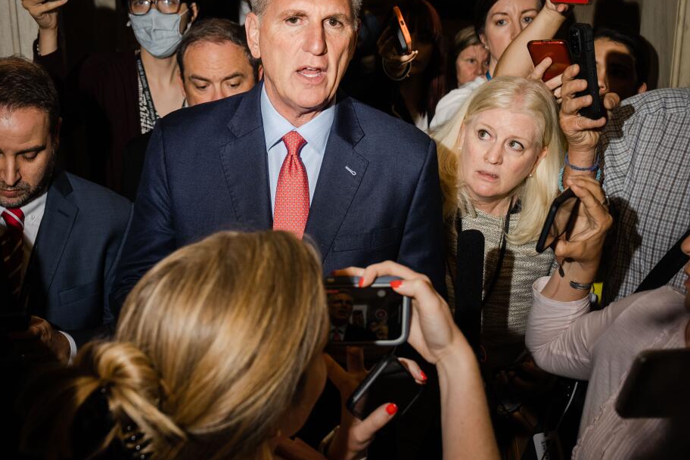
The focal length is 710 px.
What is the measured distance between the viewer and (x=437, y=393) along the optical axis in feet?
5.78

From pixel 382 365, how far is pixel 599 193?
92 centimetres

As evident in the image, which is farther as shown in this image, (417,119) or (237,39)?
(417,119)

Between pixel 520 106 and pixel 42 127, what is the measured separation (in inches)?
61.8

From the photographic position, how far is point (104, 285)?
2.30 m

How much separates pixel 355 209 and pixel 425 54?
2.10 m

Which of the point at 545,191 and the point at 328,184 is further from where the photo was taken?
the point at 545,191

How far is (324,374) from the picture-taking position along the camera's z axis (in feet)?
4.18

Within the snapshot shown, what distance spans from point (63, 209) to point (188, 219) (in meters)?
0.60

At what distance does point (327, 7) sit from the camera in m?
1.82

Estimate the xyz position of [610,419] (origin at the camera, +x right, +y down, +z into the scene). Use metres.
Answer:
(0.54, 0.39, 1.48)

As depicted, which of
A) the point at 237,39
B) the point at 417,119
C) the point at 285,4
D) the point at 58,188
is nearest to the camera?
the point at 285,4

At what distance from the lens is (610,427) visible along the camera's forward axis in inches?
57.9

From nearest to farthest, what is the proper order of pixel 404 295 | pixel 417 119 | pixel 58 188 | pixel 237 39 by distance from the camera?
pixel 404 295, pixel 58 188, pixel 237 39, pixel 417 119

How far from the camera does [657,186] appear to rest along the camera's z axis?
94.3 inches

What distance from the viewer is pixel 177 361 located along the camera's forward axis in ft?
3.46

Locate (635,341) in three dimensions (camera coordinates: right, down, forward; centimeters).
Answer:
(62, 24, 156)

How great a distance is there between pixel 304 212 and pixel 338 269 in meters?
0.27

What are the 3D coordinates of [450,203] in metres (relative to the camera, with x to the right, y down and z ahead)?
(0.36, -0.09, 2.45)

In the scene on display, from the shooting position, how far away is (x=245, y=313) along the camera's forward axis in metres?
1.06

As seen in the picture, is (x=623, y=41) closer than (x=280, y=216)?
No

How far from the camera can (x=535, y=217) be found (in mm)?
2412

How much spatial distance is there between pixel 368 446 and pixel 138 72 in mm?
2308
